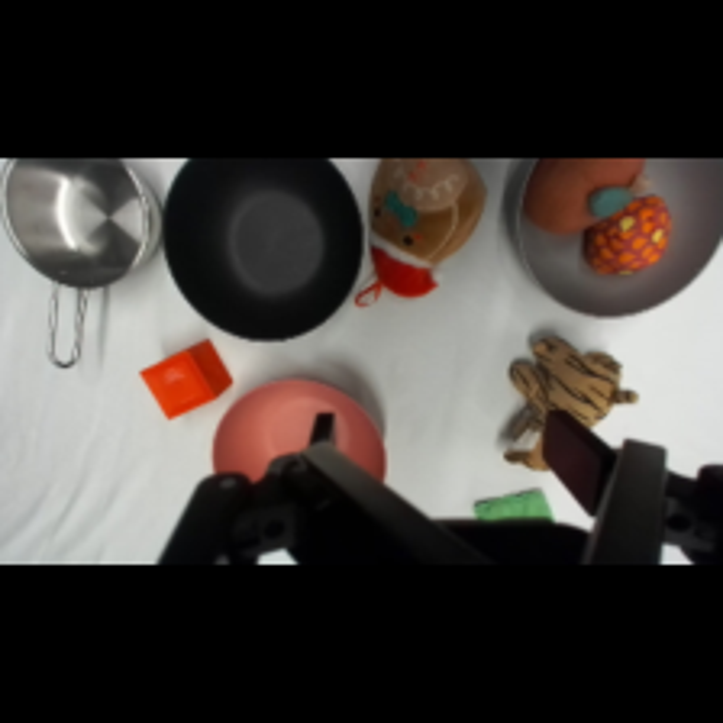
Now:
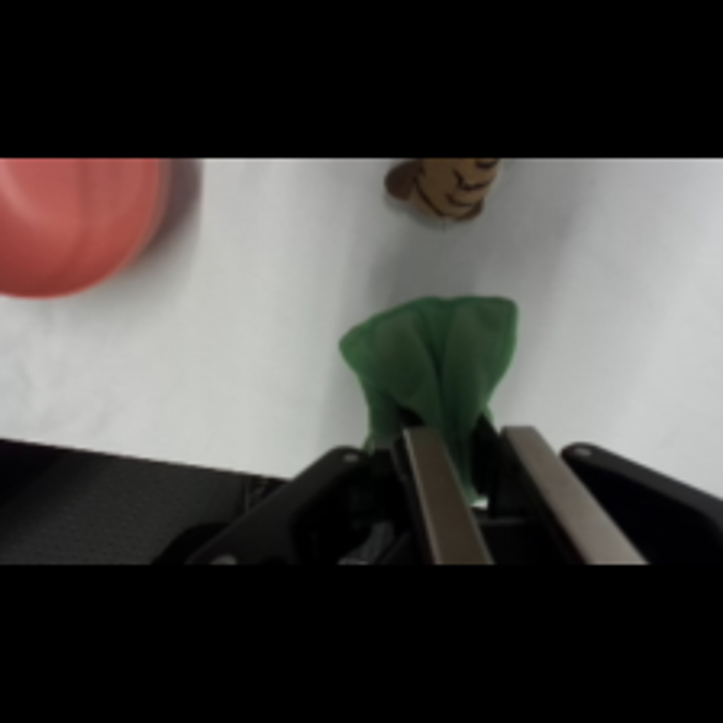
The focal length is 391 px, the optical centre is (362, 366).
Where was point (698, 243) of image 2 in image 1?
[688, 451]
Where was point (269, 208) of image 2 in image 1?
[419, 452]
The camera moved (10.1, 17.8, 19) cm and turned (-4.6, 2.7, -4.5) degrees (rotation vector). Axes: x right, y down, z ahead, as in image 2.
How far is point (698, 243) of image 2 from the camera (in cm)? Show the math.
Same point in image 1: (688, 451)
Lens distortion: small
Without the rotation = (688, 451) rotated by (4.6, -2.7, 4.5) degrees = (647, 439)
Shift in y = 439 - 243 = 196 px
Pixels from centre = 439 - 366 = 73 px
Depth = (focal length × move down - pixels from centre × move ahead) / shift = (391 × 17.8 - 73 × 19) / 196 = (6959.8 - 1387) / 196 = 5572.8 / 196 = 28.4 cm
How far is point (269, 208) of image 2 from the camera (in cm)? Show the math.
Same point in image 1: (419, 452)
Lens distortion: small
Without the rotation = (419, 452) rotated by (4.6, -2.7, 4.5) degrees = (394, 423)
Shift in y = 423 - 208 = 215 px
Pixels from centre = 423 - 366 = 57 px
Depth = (focal length × move down - pixels from centre × move ahead) / shift = (391 × 17.8 - 57 × 19) / 215 = (6959.8 - 1083) / 215 = 5876.8 / 215 = 27.3 cm
